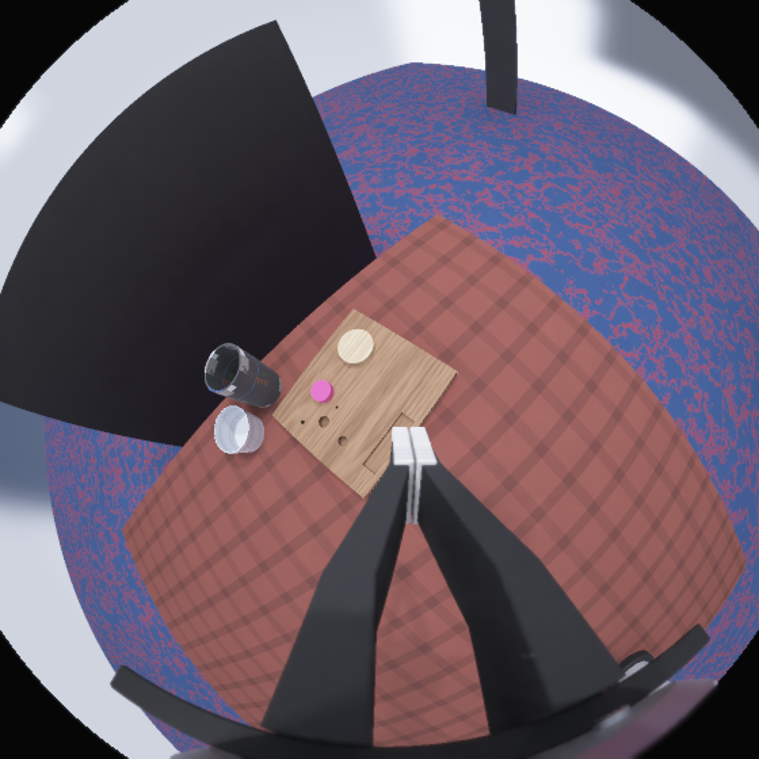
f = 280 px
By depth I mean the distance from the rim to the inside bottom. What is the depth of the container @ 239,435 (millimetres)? 44 millimeters
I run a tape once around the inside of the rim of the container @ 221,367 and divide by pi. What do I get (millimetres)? 63 millimeters
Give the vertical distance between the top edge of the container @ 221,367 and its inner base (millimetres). 102 millimeters
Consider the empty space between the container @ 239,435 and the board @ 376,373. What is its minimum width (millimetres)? 26 millimeters
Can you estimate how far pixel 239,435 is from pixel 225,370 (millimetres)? 111 millimeters
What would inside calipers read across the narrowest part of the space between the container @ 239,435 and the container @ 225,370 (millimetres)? 8 millimeters
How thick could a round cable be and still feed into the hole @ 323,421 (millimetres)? 16 millimeters
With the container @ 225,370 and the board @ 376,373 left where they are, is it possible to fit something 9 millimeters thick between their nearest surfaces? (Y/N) Y
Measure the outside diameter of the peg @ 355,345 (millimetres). 51 millimeters
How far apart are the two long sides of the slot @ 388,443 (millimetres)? 21 millimeters
